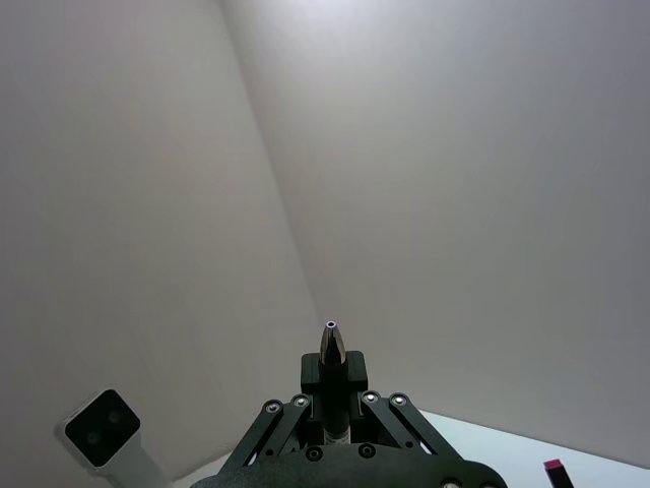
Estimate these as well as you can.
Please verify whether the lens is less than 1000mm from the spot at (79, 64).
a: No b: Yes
b
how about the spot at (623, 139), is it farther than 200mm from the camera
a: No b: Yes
b
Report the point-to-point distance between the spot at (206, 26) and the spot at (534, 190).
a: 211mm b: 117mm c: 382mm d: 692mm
d
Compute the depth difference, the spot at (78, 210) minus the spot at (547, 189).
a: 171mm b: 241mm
a
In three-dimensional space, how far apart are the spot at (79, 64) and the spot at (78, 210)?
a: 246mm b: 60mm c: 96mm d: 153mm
a
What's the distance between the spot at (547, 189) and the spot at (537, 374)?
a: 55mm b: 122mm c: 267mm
c
